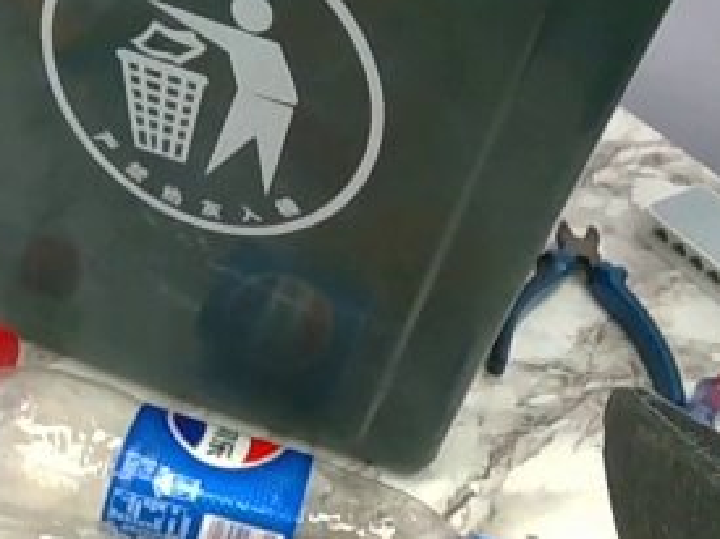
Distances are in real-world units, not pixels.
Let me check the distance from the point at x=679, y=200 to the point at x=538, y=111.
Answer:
Just about 39.5 cm.
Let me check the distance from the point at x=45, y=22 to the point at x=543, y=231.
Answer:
Just about 19.8 cm.
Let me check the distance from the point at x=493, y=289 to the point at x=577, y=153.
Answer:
Just about 7.1 cm.
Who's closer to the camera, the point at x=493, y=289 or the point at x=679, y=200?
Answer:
The closer one is the point at x=493, y=289.
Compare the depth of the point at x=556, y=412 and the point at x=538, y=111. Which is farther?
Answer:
The point at x=556, y=412 is further.
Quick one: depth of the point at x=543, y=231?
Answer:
38.5 cm.
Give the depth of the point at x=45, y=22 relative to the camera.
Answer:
37.1 cm, roughly.
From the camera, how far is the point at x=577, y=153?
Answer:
It's about 35.6 cm away.
